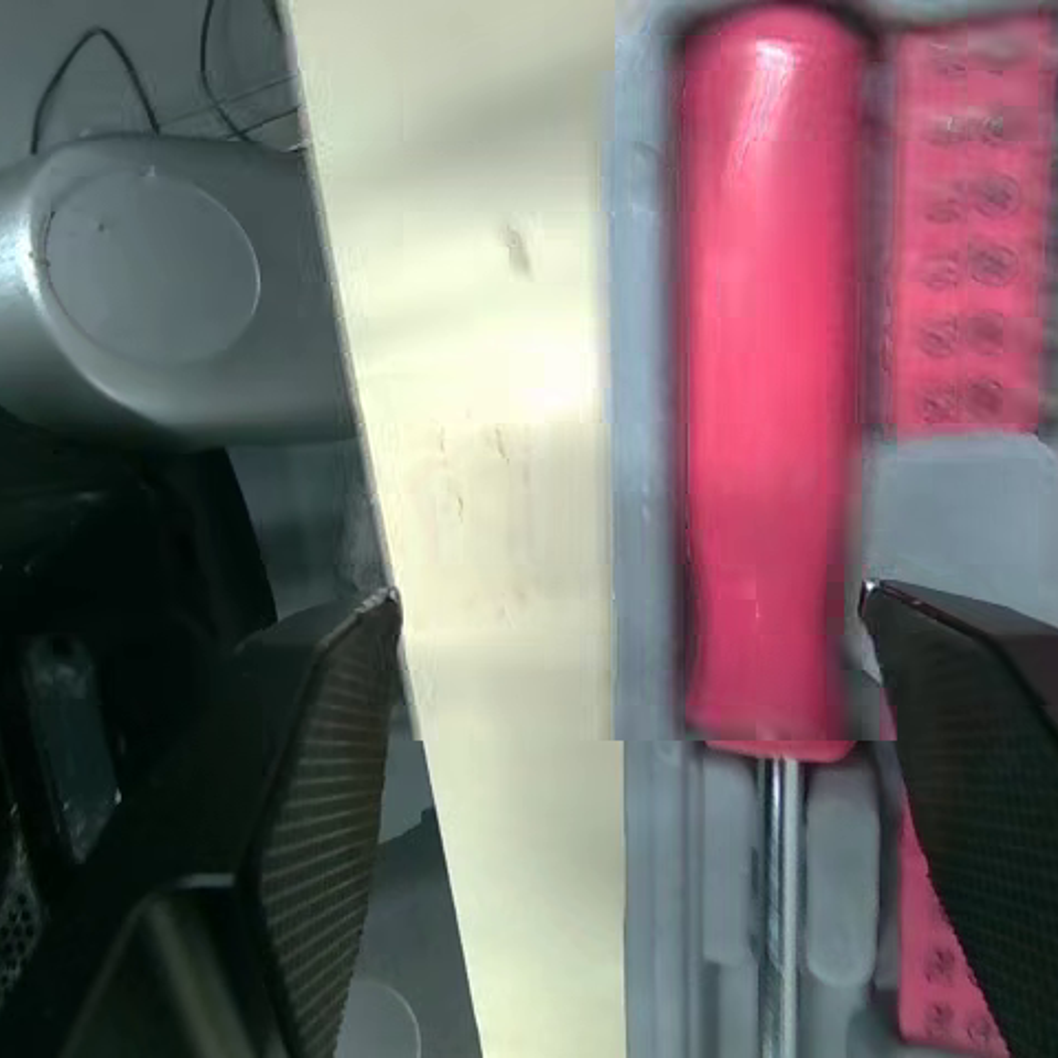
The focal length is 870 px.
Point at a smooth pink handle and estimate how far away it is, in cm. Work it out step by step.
Position in the image: (768, 131)
Edges: (684, 381), (856, 384)
Size in the image = sqrt((856 - 684)^2 + (384 - 381)^2) = 172 px
Actual size: about 2.1 cm
Distance from the camera = focal length * actual size / size in the image = 870 * 2.1 / 172 = 10.6 cm
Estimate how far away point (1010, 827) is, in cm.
7.0
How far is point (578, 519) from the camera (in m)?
0.135
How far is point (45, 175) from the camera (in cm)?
22.4
